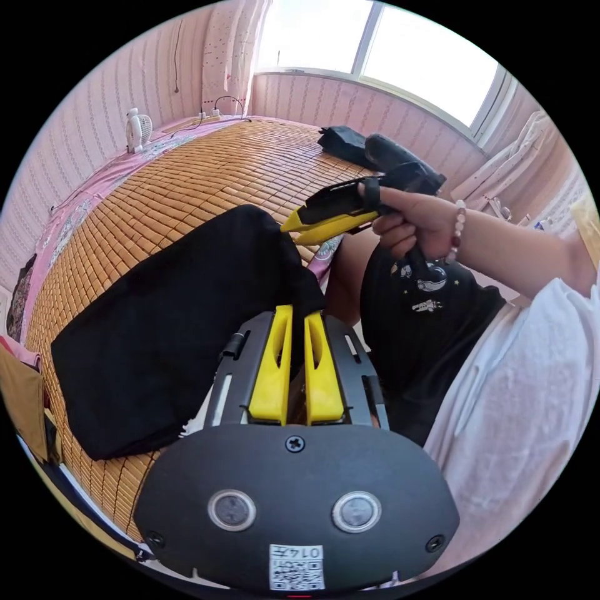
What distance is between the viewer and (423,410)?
0.129 m

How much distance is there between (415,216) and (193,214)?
1.297 ft

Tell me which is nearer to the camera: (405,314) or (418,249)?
(418,249)

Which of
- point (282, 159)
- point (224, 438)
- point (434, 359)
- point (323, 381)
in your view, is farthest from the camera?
point (282, 159)

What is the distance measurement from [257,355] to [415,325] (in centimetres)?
19.9

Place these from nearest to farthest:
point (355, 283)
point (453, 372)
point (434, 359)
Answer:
point (453, 372)
point (434, 359)
point (355, 283)

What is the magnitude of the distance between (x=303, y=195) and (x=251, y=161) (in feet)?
0.796

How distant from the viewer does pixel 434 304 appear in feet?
0.593

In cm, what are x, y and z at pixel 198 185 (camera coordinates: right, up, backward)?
(-26.8, 30.9, -34.5)

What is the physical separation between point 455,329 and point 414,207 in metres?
0.135

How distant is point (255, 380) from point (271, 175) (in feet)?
1.620

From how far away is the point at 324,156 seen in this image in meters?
0.475

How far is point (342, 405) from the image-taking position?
6.2 cm

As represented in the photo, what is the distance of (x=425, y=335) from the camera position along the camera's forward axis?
0.585ft

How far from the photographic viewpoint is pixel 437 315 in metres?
0.172

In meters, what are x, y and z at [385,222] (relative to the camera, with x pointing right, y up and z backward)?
(0.080, 0.079, -0.146)

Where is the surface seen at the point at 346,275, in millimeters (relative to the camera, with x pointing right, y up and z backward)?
(94, 64, -359)

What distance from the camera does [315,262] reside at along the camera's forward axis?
31.2 cm

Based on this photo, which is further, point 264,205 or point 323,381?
point 264,205

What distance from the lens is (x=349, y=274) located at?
1.137ft

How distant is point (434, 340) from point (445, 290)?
0.066 metres

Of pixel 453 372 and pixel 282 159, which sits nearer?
pixel 453 372
